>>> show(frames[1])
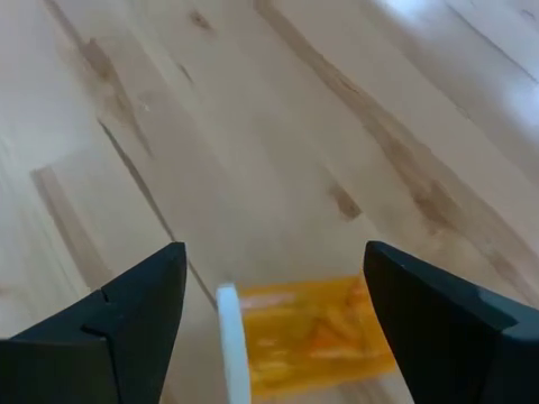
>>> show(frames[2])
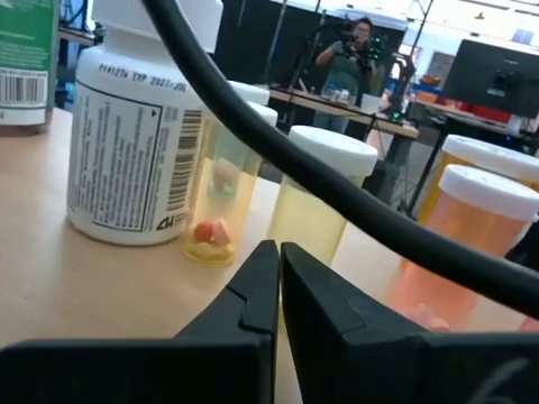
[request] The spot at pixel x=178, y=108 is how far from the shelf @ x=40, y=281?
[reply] Around 2.8in, point to point.
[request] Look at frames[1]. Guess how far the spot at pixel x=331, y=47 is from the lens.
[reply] Around 8.9in.
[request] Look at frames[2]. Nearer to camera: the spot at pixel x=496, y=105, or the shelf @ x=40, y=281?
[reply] It looks like the shelf @ x=40, y=281 is nearer.
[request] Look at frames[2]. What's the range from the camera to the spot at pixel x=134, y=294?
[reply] Close to 4.5in.
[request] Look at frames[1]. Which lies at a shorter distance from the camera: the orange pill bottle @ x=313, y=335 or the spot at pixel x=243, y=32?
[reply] The orange pill bottle @ x=313, y=335, I think.
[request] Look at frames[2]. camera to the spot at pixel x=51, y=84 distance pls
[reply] Roughly 8.6in from the viewpoint.
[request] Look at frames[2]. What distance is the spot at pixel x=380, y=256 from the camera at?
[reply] Depth: 7.5in.
